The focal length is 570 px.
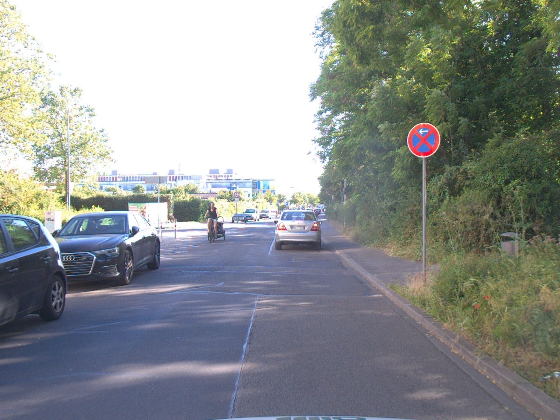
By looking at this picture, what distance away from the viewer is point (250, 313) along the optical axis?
8.26m

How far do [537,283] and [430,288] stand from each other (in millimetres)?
3046

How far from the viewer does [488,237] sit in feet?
46.2

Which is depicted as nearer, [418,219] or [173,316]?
[173,316]

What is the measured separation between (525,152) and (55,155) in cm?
3945

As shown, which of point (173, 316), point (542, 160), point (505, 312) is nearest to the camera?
point (505, 312)

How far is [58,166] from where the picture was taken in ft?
160

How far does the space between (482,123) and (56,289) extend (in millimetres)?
15146

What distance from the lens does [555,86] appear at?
19546mm

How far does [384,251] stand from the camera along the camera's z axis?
1853 cm

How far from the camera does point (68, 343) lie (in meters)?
6.49

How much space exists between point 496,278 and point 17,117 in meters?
34.6

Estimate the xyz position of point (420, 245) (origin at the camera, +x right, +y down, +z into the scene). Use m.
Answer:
(3.91, 0.94, 15.63)

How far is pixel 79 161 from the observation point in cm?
4717

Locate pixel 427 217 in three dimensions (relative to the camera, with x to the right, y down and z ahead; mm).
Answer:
(4203, 204, 16014)

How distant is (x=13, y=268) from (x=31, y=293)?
1.95 feet

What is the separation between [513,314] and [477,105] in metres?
14.5

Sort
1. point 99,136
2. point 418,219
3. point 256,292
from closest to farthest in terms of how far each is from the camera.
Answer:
point 256,292 < point 418,219 < point 99,136

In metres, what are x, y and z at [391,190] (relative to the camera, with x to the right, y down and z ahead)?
(4.41, -0.74, 22.16)

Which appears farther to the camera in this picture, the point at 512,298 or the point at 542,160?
the point at 542,160

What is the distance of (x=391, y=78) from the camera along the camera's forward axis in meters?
19.1

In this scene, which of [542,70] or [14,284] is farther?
[542,70]

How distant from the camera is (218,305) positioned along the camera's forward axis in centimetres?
886
